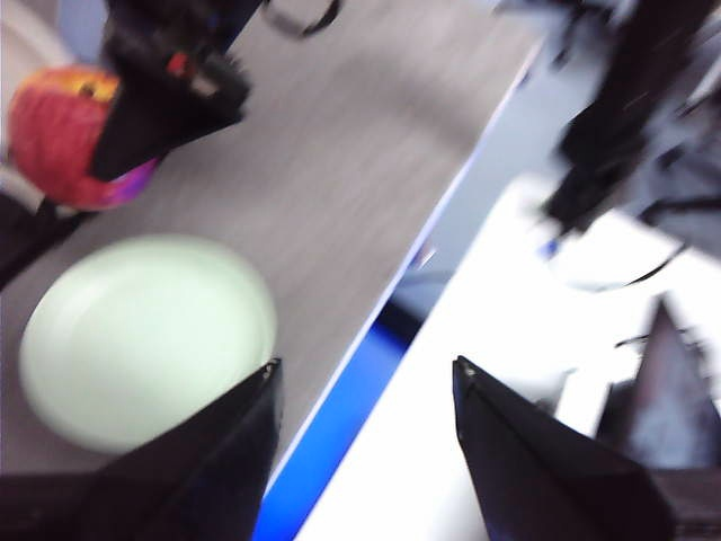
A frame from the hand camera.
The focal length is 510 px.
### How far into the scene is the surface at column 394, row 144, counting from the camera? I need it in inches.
The surface at column 394, row 144 sits about 25.8 inches away.

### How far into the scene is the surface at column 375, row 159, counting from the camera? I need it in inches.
The surface at column 375, row 159 sits about 25.1 inches away.

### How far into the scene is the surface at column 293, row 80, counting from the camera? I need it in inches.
The surface at column 293, row 80 sits about 27.2 inches away.

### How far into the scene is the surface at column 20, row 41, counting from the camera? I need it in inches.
The surface at column 20, row 41 sits about 16.6 inches away.

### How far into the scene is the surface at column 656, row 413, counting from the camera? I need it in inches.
The surface at column 656, row 413 sits about 15.4 inches away.

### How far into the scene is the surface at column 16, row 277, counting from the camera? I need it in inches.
The surface at column 16, row 277 sits about 19.0 inches away.

